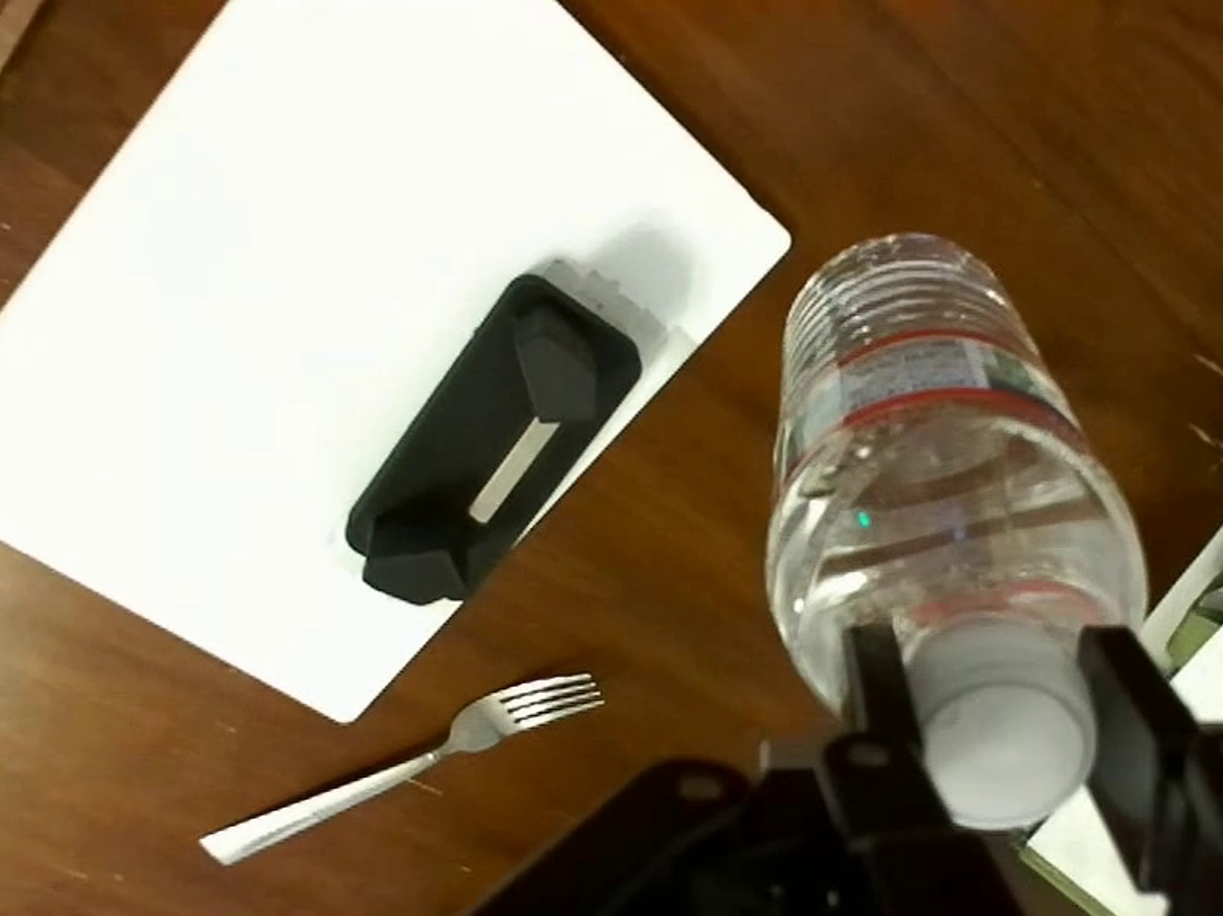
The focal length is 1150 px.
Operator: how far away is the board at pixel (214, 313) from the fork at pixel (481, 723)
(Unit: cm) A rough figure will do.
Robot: 22 cm
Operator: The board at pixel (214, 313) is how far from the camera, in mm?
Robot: 433 mm
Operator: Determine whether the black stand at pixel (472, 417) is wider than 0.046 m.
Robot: Yes
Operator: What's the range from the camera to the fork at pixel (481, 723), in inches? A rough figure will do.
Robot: 22 in
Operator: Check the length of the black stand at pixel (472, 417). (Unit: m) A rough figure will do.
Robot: 0.15 m
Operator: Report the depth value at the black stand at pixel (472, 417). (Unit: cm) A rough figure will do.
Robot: 46 cm
